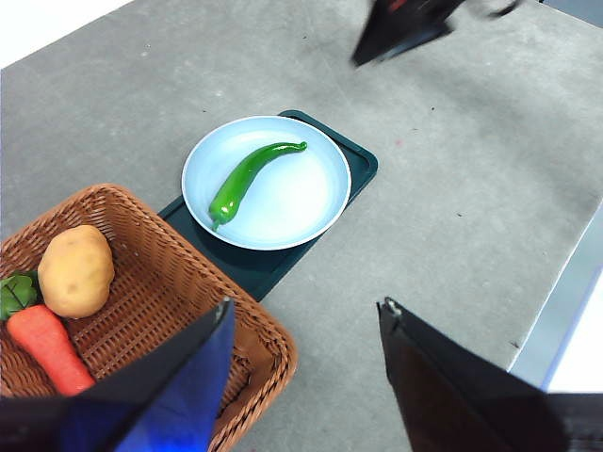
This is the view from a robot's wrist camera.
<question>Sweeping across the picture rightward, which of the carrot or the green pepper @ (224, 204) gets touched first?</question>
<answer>the carrot</answer>
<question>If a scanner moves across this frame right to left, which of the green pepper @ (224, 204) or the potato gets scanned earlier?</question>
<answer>the green pepper</answer>
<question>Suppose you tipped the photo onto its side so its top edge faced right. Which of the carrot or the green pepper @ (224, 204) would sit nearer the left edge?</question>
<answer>the carrot</answer>
